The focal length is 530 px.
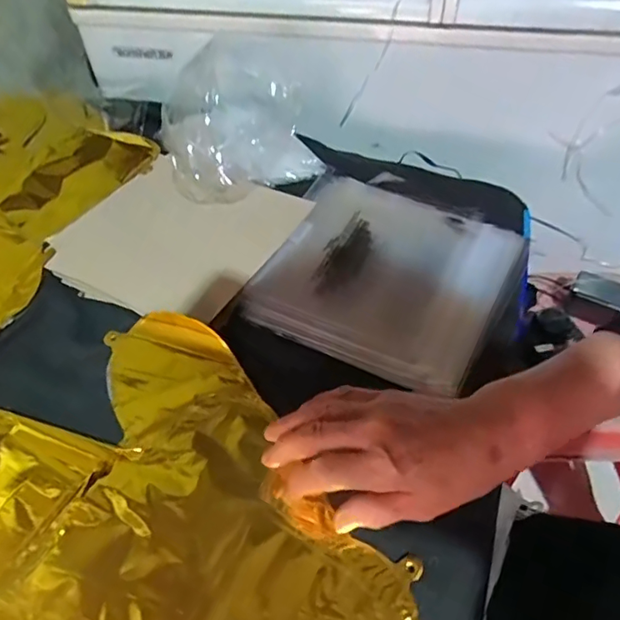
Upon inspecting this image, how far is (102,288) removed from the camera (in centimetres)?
53.0

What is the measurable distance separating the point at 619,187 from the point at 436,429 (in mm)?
636

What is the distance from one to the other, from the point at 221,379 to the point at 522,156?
0.609m

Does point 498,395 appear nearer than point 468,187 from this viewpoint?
Yes

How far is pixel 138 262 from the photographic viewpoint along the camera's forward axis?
54.2cm

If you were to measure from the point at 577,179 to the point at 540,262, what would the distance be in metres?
0.167

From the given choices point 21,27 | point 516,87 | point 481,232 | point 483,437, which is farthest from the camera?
point 21,27

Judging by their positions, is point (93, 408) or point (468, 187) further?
point (468, 187)

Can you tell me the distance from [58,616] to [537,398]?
13.93 inches

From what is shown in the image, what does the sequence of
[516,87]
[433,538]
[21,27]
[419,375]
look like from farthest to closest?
[21,27]
[516,87]
[419,375]
[433,538]

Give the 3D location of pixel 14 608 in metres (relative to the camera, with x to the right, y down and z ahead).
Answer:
(-0.202, 0.204, 0.358)

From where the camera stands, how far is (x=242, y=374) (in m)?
0.458

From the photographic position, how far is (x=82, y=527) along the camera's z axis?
15.63 inches

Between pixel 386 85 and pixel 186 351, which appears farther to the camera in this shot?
pixel 386 85

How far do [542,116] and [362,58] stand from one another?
0.865 feet

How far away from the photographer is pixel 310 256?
54.7 centimetres

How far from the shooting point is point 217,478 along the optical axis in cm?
41.6

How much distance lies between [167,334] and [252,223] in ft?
0.569

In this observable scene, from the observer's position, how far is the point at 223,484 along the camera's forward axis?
0.413 meters

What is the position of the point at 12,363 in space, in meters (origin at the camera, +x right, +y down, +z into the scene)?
(-0.266, 0.048, 0.469)

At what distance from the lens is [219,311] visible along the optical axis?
48.8 cm

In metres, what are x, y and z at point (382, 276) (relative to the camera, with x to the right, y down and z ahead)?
(0.072, -0.034, 0.522)

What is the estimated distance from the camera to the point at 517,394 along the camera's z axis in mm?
351
